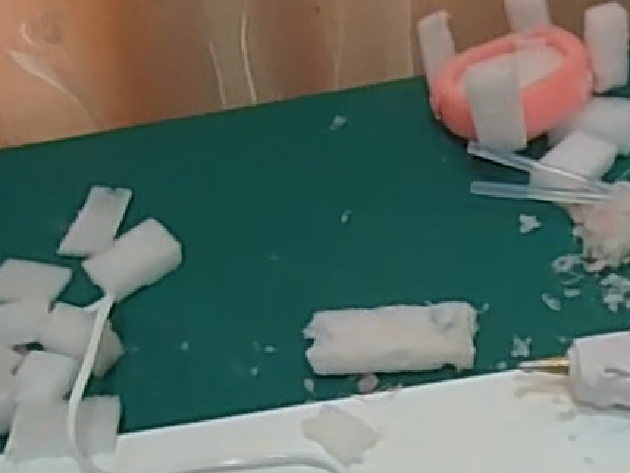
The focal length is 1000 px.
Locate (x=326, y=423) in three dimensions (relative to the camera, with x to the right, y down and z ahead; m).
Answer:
(0.006, 0.091, 0.486)

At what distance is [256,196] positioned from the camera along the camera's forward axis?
63.9 cm

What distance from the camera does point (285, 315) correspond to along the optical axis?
22.06 inches

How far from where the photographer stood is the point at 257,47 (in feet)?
2.714

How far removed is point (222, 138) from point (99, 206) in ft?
0.341

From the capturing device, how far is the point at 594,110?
628 mm

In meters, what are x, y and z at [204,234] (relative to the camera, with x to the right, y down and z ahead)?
(-0.067, -0.001, 0.613)

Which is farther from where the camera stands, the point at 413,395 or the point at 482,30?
the point at 482,30

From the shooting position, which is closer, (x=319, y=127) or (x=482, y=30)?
(x=319, y=127)

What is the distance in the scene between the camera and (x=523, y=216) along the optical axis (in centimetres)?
59.5

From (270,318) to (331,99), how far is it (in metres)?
0.209

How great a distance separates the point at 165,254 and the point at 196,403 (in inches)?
4.58

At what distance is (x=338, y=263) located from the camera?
594 millimetres

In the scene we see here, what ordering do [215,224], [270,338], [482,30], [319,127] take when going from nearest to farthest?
[270,338] < [215,224] < [319,127] < [482,30]

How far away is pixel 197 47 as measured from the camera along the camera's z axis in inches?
31.79

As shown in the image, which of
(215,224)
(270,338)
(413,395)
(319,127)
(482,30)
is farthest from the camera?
(482,30)

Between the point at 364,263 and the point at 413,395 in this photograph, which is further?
the point at 364,263

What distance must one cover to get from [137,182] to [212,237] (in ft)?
0.266

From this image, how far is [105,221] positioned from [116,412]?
0.154 metres

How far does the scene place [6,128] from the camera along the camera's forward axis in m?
0.722

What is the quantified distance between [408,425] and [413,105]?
27.1 centimetres

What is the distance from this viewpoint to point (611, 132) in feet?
2.031

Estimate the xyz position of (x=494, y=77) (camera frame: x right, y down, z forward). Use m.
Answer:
(0.105, -0.093, 0.584)
